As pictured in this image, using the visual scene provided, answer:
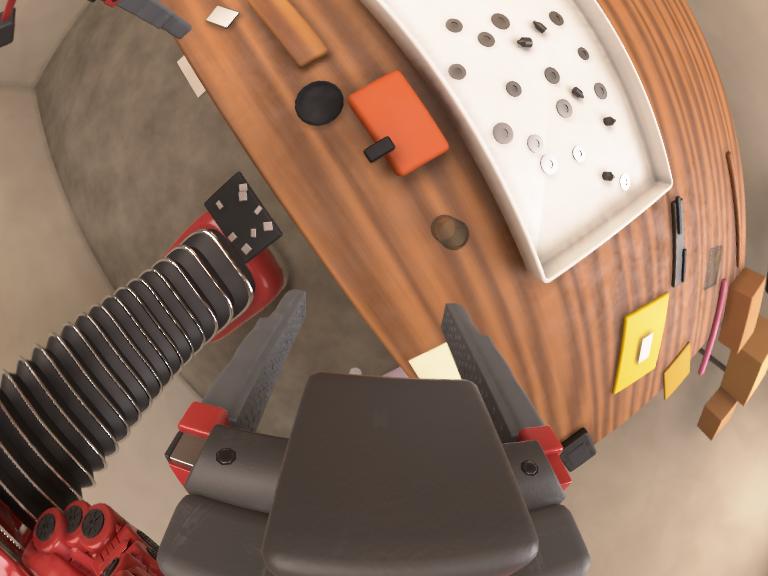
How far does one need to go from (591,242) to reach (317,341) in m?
1.209

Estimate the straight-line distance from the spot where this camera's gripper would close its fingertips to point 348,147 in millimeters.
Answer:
289

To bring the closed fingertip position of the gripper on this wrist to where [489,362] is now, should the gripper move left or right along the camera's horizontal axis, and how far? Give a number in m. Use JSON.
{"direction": "right", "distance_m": 0.048}

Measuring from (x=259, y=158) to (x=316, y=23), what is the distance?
227 millimetres

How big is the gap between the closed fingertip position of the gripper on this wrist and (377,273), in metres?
0.267

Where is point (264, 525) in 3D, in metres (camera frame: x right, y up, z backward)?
(-0.021, -0.041, -0.035)

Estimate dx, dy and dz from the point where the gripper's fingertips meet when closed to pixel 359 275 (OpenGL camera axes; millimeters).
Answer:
(-31, 31, -264)

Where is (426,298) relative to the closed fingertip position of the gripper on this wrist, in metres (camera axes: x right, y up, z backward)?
(0.072, -0.004, -0.282)

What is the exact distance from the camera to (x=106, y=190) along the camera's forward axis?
995 mm

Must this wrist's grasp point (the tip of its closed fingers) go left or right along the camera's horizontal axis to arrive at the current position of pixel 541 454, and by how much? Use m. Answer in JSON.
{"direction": "right", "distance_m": 0.044}

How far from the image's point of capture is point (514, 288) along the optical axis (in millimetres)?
452

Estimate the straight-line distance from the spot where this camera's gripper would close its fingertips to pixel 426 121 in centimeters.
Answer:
27.7

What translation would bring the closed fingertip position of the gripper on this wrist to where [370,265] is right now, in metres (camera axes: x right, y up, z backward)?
(-0.015, 0.046, -0.260)

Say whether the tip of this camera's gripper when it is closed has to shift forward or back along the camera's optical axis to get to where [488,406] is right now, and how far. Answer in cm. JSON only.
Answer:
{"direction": "back", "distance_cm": 7.4}

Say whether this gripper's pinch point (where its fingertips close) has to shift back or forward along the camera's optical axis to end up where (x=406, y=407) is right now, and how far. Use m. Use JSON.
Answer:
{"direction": "back", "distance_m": 0.126}

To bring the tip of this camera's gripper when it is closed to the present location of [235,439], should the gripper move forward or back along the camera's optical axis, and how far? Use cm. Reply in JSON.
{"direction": "back", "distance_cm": 11.5}

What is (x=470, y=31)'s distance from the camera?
0.298m

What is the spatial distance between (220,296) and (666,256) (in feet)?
4.286

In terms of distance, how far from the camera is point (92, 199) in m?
0.997

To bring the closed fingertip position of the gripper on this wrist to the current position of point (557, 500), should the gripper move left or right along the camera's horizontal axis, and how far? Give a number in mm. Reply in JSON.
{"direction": "right", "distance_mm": 42}
